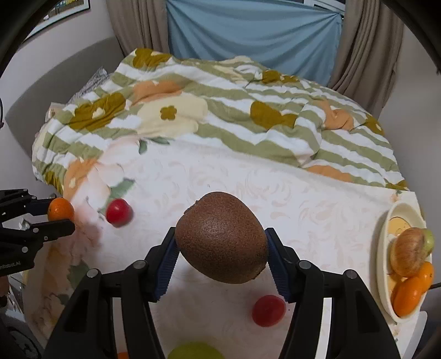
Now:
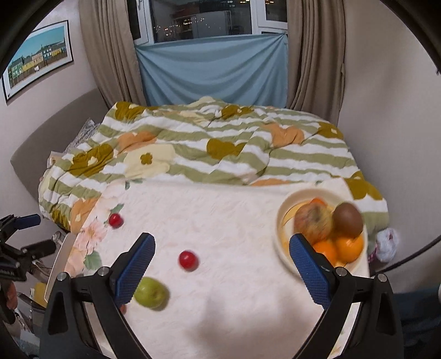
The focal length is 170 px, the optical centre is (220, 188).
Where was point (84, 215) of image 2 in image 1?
[80, 180]
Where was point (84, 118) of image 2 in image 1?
[96, 67]
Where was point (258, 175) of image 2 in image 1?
[312, 158]
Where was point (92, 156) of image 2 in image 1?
[99, 108]
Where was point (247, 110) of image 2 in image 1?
[290, 79]
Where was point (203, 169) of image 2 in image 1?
[245, 136]
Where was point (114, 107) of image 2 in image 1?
[133, 53]
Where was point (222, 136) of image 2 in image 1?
[265, 101]
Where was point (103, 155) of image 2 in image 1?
[113, 106]
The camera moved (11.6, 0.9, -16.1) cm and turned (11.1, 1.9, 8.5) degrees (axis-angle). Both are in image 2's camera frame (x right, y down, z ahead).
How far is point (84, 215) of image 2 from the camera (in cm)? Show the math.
Same point in image 1: (80, 180)
Lens distortion: too large to triangulate
Depth ≈ 59.9 cm
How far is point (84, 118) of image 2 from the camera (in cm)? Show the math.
Same point in image 1: (96, 67)
Lens distortion: too large to triangulate
Depth ≈ 103.3 cm
